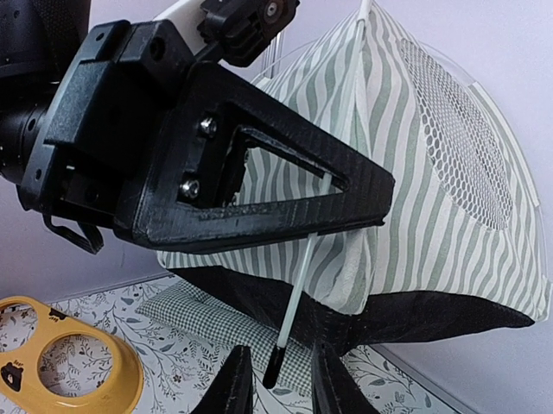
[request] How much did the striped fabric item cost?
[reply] Can't tell from the photo.
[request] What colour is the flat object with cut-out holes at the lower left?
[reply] It is yellow.
[request] Estimate the real-world distance between the point at (69,78) and the spot at pixel (423,198). Use centimetres. Leave out the unit.
[reply] 17.9
[request] Depth to the point at (169,168), please. Use centimetres. Leave out the unit.
[reply] 8.3
[request] What is the depth value of the spot at pixel (423,198)? Use centimetres. Leave out the unit.
[reply] 16.1
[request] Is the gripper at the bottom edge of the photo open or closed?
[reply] Its two dark fingertips are slightly apart, so it is open a little.
[request] Please identify which of the point at (270,210) and the point at (448,235) is nearest the camera.
[reply] point at (270,210)
